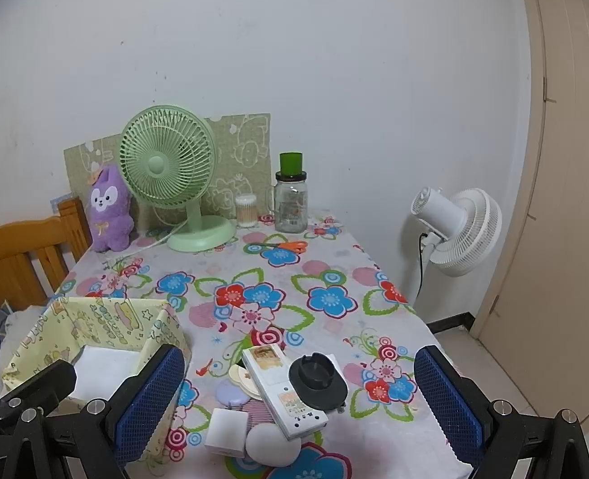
What's the depth to point (191, 393)?
A: 276 mm B: 64 mm C: 133 mm
Answer: A
Looking at this photo, what's the depth of point (328, 65)?
A: 634 mm B: 335 mm
Answer: A
Depth to point (187, 471), please.
A: 739 mm B: 294 mm C: 186 mm D: 466 mm
Answer: C
what is distance of point (288, 288) to the camera
A: 157 mm B: 270 mm C: 803 mm D: 466 mm
Answer: D
So which is further, point (73, 242) or point (239, 347)?
A: point (73, 242) B: point (239, 347)
Answer: A
How far does point (327, 38) lie from the point of view of this shot?
A: 597 mm B: 1119 mm
Answer: A
